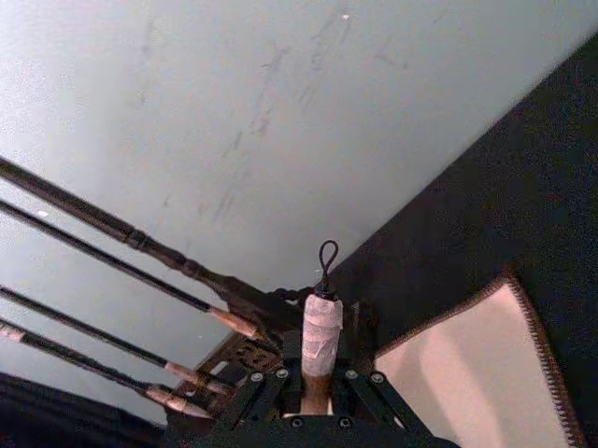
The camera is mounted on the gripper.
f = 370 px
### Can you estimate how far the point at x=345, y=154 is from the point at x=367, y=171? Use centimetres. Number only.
2.9

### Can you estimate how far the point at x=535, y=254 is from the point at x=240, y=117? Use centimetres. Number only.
26.7

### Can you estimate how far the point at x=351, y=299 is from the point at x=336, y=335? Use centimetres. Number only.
24.6

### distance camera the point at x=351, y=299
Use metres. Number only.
0.384

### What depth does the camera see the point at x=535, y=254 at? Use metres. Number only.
0.211

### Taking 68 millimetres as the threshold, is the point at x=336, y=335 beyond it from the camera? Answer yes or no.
Yes

